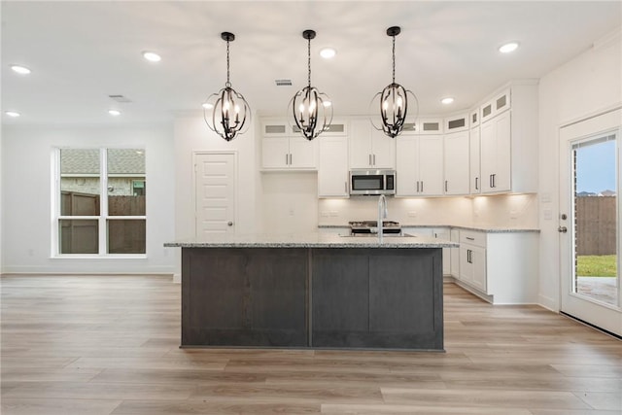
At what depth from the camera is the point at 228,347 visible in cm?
293

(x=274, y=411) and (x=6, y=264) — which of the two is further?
(x=6, y=264)

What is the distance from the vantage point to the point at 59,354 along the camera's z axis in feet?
9.37

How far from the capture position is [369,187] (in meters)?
5.66

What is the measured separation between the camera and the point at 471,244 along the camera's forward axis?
184 inches

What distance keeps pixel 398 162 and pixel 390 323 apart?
3.40m

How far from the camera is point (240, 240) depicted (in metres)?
2.90

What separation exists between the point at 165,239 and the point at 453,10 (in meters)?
5.72

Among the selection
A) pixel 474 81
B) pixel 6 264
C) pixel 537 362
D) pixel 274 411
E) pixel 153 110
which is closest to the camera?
pixel 274 411

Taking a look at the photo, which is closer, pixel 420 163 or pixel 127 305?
pixel 127 305

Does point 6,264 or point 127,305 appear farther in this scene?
point 6,264

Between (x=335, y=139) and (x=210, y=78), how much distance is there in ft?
7.52

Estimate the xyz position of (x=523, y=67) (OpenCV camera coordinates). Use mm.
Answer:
(2386, -1572, 3873)

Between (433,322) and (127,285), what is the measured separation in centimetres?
476

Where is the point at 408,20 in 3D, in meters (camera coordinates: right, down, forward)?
(0.82, -1.57, 2.90)

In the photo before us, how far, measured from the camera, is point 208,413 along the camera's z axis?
2.00 meters

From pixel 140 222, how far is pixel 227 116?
448cm

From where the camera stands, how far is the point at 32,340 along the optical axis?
124 inches

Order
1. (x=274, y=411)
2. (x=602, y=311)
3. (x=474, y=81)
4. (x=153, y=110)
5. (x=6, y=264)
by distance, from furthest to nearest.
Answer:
(x=6, y=264), (x=153, y=110), (x=474, y=81), (x=602, y=311), (x=274, y=411)

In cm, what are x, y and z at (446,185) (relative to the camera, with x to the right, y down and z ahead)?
(222, -37, 564)

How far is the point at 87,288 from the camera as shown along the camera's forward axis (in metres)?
5.31

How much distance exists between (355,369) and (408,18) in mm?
2824

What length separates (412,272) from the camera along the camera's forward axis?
9.35 feet
